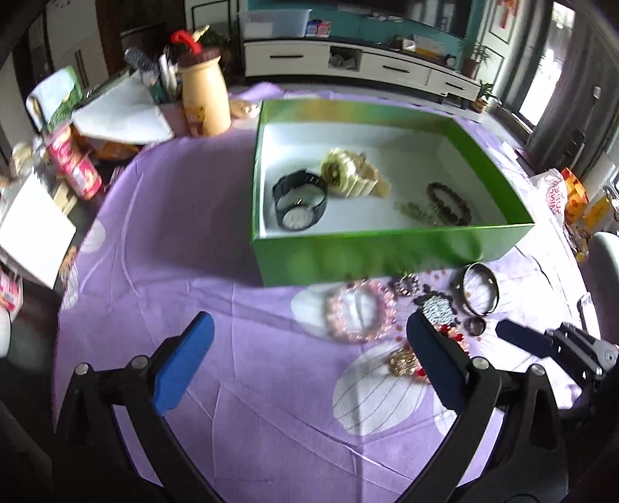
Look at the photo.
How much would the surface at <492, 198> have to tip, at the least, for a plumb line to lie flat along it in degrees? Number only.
1
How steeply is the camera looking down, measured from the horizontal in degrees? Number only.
59
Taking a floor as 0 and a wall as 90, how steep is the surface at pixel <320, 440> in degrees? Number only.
0
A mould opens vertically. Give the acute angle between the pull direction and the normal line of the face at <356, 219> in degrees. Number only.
1
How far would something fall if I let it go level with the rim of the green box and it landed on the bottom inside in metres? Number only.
0.070
